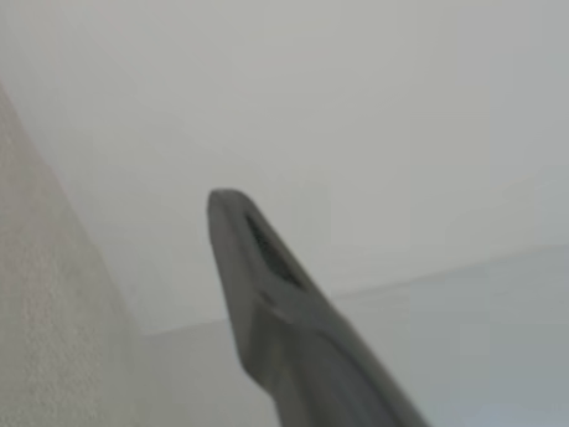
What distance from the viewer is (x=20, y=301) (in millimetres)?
329

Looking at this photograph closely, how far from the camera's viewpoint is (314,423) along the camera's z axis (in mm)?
77

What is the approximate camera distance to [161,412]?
54.4cm

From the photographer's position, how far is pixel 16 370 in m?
0.304

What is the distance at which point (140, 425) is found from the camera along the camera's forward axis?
0.480 metres

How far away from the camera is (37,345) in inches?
13.31

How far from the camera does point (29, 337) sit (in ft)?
1.075
